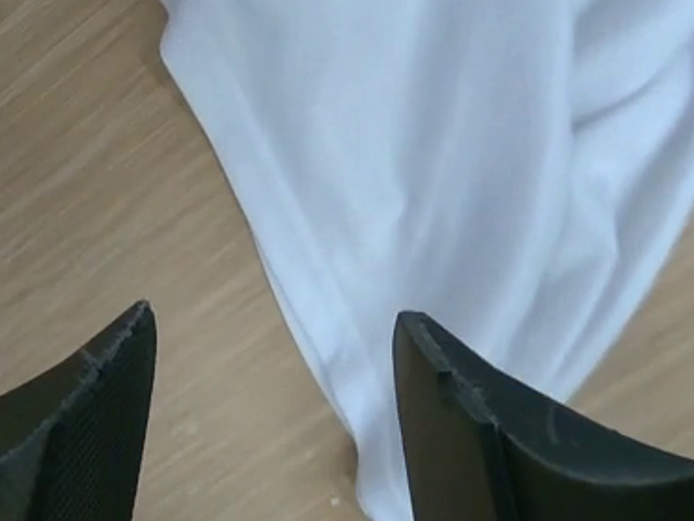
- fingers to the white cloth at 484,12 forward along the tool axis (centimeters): 14.7
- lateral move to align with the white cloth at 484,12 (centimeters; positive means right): 7.2
